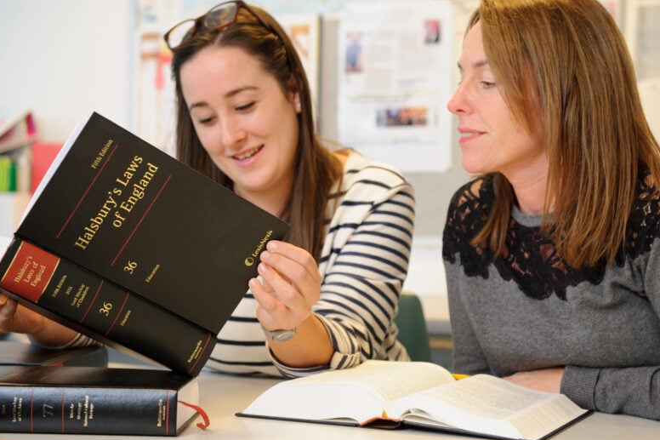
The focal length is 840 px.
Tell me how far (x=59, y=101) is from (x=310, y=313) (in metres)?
2.23

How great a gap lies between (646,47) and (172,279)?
72.2 inches

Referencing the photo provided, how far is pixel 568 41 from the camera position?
114 cm

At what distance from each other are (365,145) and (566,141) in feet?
4.91

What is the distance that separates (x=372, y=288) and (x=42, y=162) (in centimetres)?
196

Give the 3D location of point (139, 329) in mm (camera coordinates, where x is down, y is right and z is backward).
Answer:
(116, -201, -895)

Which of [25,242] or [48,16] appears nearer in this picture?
[25,242]

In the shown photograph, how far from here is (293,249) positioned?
911 mm

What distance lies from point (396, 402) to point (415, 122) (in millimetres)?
1741

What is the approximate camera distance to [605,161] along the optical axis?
3.65ft

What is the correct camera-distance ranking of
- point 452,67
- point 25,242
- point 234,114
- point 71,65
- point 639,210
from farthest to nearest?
point 71,65, point 452,67, point 234,114, point 639,210, point 25,242

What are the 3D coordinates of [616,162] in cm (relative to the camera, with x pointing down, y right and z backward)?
(-8, 38, -112)

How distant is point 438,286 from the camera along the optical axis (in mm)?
2506

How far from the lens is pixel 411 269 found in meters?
2.55

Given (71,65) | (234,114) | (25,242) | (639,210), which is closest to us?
(25,242)

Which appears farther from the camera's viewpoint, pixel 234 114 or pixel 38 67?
pixel 38 67

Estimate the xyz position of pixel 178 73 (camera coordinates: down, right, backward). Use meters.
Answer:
(-0.25, -0.26, -1.44)

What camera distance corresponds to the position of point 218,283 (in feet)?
2.89

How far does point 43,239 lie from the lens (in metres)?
0.85

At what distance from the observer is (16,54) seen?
10.1ft

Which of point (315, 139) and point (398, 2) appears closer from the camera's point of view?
point (315, 139)

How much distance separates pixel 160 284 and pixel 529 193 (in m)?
0.57

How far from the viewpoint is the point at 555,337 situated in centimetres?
112
